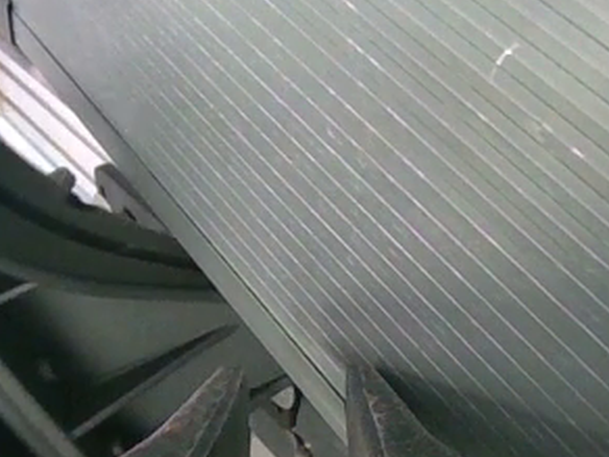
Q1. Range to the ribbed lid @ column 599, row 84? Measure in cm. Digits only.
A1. 7.8

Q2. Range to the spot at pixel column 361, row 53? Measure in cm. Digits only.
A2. 10.3

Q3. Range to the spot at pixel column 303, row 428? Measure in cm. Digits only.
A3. 41.6

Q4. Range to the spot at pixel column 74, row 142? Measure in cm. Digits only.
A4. 52.8

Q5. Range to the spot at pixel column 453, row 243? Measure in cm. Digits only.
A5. 10.2

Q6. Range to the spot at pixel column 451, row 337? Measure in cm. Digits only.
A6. 11.0

